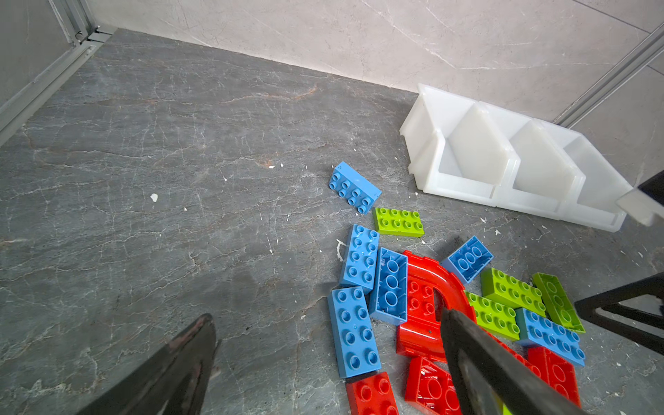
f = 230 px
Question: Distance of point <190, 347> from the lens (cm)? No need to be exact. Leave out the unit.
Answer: 8

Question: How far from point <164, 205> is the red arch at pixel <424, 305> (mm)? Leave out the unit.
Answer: 286

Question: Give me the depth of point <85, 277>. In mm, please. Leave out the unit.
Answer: 192

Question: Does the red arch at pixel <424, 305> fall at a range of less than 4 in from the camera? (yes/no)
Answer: No

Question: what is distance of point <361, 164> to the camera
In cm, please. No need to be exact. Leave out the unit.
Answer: 36

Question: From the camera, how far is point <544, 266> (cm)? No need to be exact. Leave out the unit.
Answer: 34

